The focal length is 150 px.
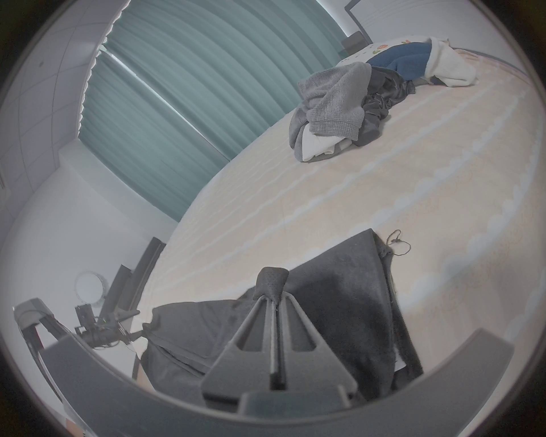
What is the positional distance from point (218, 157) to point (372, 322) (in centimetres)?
172.9

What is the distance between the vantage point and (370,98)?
0.671ft

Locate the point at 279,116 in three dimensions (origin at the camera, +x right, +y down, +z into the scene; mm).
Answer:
(64, -933, 1182)

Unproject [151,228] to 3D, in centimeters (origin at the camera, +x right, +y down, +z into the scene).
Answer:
(-190.1, 15.2, 192.0)

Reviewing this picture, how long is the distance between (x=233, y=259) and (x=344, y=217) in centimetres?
19.9

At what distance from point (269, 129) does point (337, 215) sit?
1.016 meters

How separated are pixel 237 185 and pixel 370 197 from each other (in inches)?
18.84

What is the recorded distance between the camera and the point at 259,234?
253 mm

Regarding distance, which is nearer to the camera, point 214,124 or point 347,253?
point 347,253

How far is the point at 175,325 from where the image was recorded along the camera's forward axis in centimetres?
23.9

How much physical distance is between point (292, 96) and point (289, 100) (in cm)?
4.2

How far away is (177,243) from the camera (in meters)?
0.711

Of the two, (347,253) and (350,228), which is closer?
(347,253)

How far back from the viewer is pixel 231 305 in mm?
171

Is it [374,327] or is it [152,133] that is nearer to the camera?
[374,327]

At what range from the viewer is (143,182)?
5.619 feet

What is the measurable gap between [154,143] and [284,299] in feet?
6.855

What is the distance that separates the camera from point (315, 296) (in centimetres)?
11.1

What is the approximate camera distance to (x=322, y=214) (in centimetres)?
18.5

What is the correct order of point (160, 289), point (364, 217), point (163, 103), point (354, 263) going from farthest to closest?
1. point (163, 103)
2. point (160, 289)
3. point (364, 217)
4. point (354, 263)

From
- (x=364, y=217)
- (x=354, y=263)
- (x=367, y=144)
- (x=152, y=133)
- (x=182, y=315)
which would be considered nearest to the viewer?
(x=354, y=263)

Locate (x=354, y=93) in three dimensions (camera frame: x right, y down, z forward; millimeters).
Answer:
(141, -214, 184)

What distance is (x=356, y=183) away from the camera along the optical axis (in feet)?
0.571
